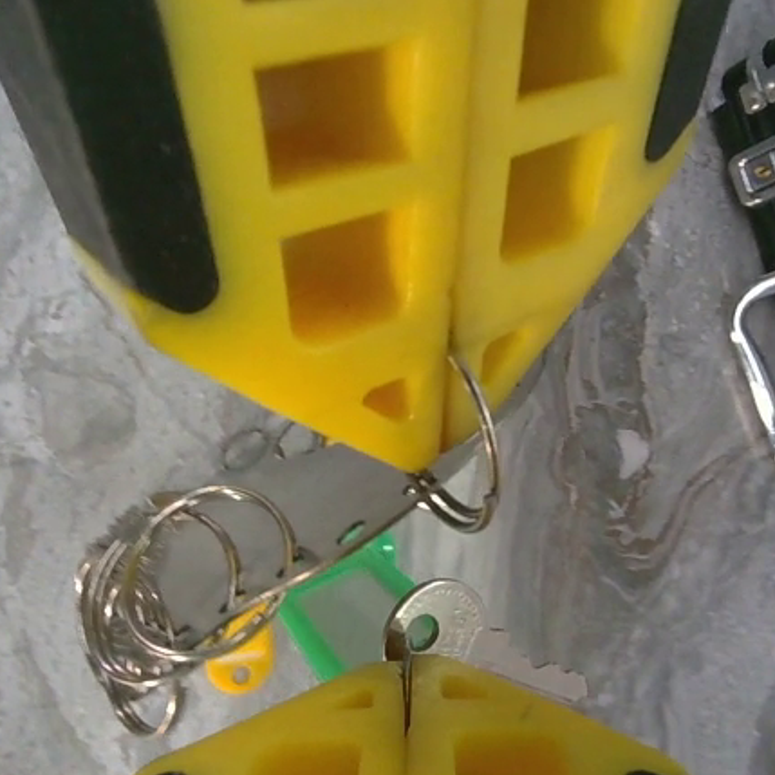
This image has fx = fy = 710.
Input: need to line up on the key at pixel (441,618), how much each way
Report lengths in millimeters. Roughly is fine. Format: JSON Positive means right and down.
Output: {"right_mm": 5, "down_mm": -8}
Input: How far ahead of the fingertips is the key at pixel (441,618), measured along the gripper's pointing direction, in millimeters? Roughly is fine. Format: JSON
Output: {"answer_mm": 6}
